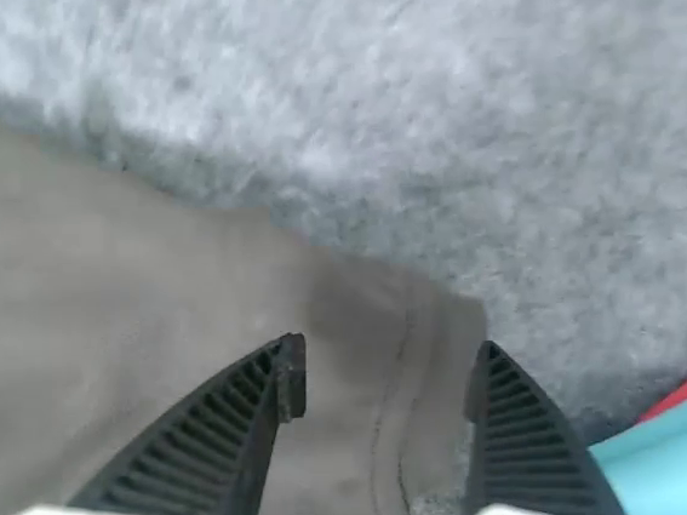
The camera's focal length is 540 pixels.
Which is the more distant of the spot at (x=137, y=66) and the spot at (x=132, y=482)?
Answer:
The spot at (x=137, y=66)
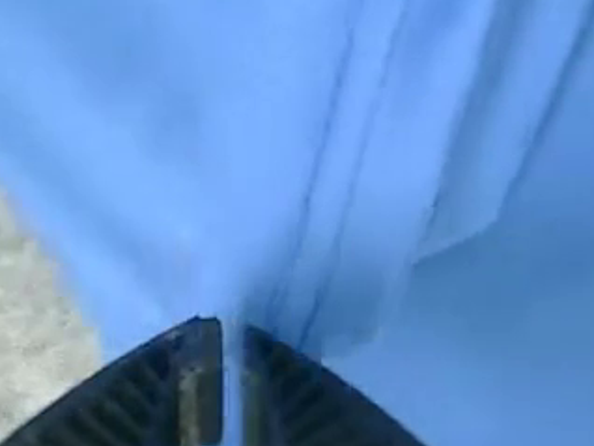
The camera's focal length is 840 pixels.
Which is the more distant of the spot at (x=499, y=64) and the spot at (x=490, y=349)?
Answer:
The spot at (x=490, y=349)
